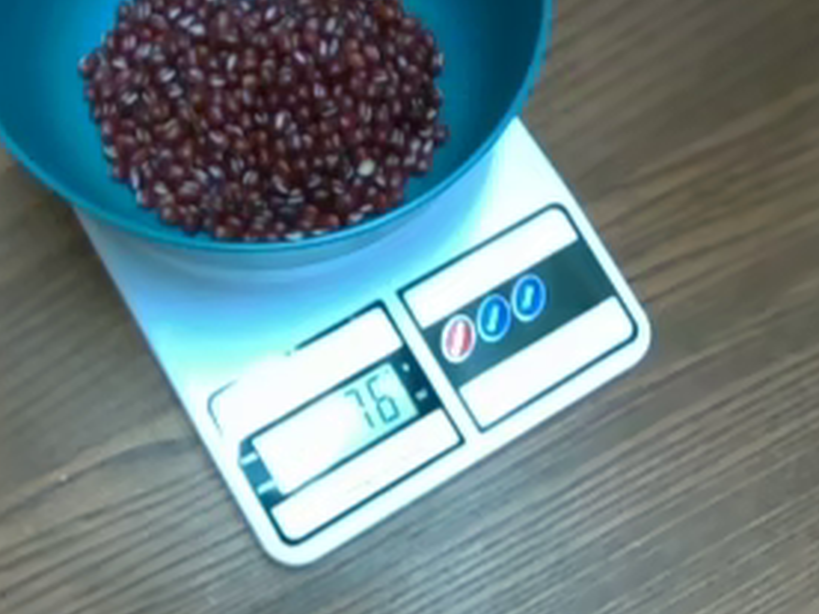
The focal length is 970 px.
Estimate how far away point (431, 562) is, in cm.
32.3
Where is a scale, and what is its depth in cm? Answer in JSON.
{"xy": [369, 363], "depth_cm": 32.2}
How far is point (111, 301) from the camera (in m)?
0.34
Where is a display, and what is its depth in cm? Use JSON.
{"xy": [348, 419], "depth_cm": 31.8}
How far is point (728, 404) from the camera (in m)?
0.34
